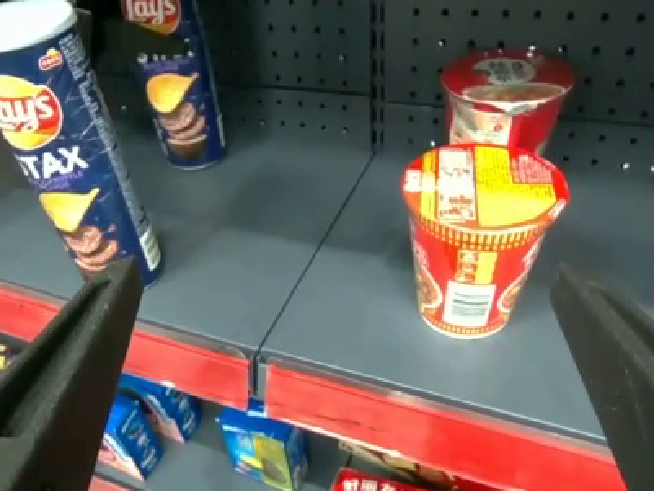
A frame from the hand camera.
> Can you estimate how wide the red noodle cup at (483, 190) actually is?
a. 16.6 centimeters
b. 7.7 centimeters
b.
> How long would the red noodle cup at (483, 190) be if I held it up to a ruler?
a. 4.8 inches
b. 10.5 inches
a.
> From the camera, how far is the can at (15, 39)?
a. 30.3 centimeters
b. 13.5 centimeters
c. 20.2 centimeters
a.
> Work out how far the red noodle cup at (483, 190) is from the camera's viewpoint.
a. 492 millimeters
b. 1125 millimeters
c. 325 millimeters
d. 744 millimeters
c.
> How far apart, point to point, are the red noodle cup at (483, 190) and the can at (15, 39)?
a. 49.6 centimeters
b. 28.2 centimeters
b.
